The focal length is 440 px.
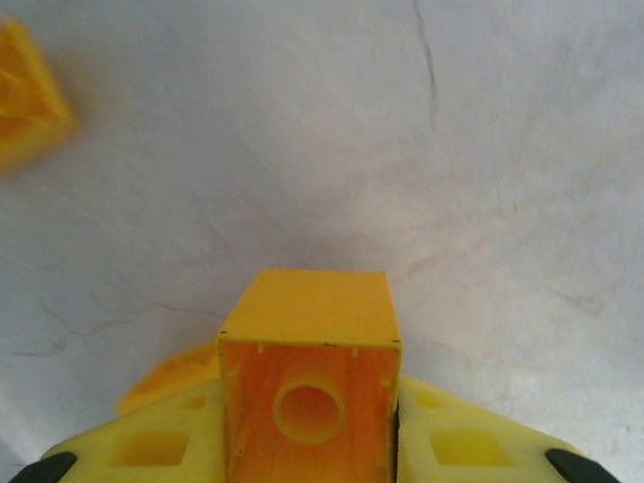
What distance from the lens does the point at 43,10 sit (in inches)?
5.62

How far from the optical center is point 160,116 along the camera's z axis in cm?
14.4

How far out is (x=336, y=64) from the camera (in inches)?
5.29

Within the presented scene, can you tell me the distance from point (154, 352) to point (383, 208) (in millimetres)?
99

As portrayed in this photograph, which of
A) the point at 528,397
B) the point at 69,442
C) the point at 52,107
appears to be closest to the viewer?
the point at 69,442

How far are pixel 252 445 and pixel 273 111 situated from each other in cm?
9.9

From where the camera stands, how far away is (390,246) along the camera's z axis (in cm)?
14.3

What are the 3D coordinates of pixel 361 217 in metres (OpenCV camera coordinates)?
(0.012, -0.008, 0.142)

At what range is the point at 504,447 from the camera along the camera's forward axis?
0.07 m

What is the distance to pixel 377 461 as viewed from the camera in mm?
68

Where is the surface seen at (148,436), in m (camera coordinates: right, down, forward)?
(-0.027, 0.031, 0.068)

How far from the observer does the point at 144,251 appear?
6.06 inches

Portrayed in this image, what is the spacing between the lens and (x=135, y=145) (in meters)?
0.15

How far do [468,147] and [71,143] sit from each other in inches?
5.23

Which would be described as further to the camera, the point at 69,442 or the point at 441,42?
the point at 441,42

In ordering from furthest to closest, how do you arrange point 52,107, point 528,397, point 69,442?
point 528,397, point 52,107, point 69,442

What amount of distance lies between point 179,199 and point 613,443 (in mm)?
162

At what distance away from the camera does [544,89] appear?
0.13 m

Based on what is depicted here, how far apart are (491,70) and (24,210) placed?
166 millimetres

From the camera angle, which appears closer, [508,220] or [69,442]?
[69,442]

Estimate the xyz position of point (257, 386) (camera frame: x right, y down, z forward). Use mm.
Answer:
(-12, 26, 79)

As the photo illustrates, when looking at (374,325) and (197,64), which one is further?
(197,64)

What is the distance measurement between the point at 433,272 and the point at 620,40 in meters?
0.08
